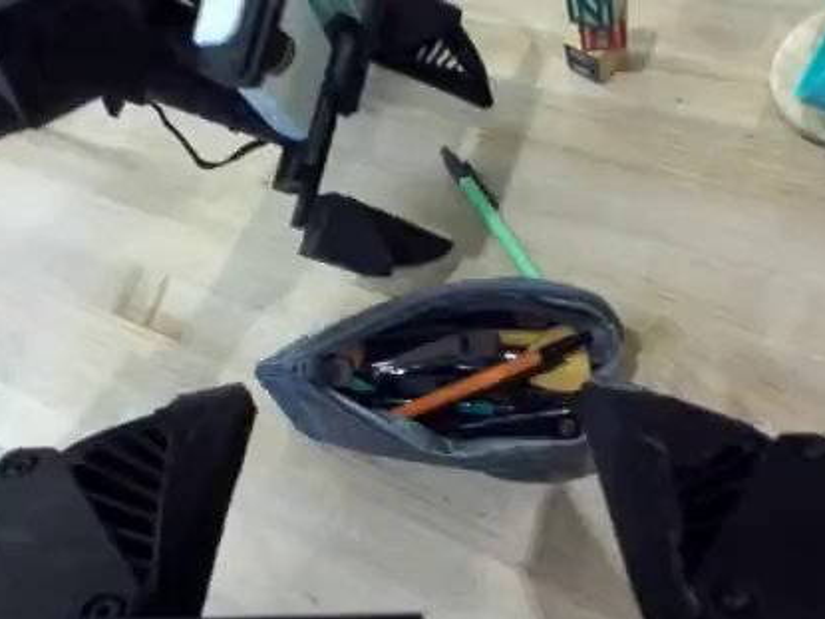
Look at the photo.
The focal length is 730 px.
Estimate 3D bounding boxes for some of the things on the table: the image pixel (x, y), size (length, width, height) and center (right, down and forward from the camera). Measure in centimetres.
- gray pencil pouch: [295, 377], [20.2, 10.6, 9.6], [1.8, 4.3, 44.3] cm

